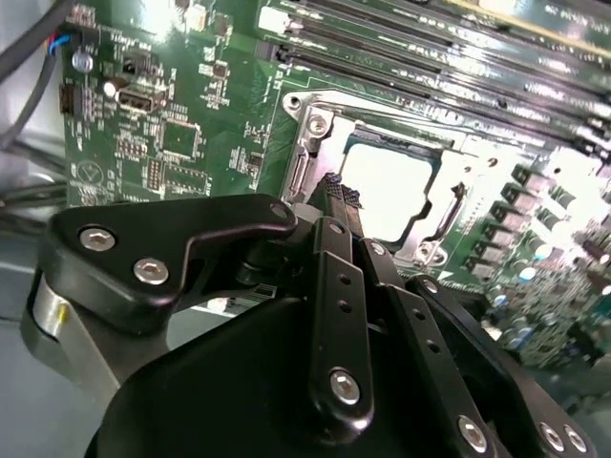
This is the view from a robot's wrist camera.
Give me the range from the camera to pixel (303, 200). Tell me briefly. Somewhere near 0.177m.
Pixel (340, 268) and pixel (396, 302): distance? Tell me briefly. My estimate is 0.016m.
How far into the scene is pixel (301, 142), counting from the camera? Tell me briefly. The depth is 0.165m.
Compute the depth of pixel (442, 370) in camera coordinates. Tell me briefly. Its depth is about 0.076m.
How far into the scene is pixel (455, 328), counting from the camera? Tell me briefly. It's roughly 0.104m from the lens.
